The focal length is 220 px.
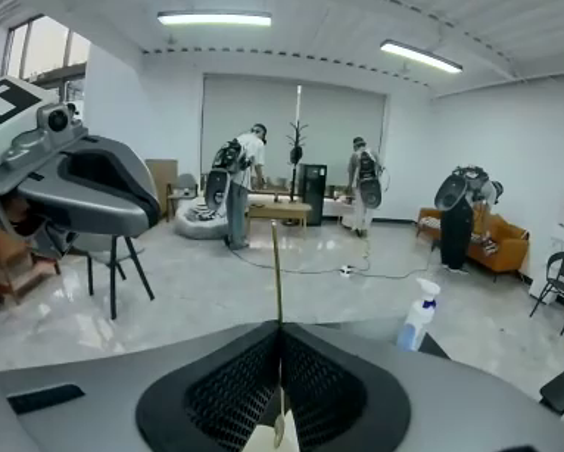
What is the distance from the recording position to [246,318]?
1.507 meters

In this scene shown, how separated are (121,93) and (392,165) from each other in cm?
522.1

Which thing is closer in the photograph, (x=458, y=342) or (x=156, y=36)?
(x=458, y=342)

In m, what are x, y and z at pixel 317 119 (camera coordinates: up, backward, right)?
(1.892, -3.688, 0.636)

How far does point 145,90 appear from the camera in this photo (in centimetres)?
311.5

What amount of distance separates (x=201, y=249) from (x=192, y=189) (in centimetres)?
143.9

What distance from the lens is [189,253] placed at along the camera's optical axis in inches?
92.68

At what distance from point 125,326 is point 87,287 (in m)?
0.664

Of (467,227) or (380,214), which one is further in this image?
(380,214)

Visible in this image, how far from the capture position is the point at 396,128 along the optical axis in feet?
12.255

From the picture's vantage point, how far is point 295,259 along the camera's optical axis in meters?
2.457

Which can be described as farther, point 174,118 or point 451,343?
point 174,118

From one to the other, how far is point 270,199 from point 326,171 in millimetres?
1007

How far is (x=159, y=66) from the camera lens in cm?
301.2

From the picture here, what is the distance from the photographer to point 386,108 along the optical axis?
12.030ft

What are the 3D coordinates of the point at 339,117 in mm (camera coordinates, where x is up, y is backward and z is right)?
(1973, -3695, 1050)

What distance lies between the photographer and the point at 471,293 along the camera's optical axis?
6.159 ft

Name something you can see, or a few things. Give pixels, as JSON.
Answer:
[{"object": "upright spoon", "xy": [277, 268]}]
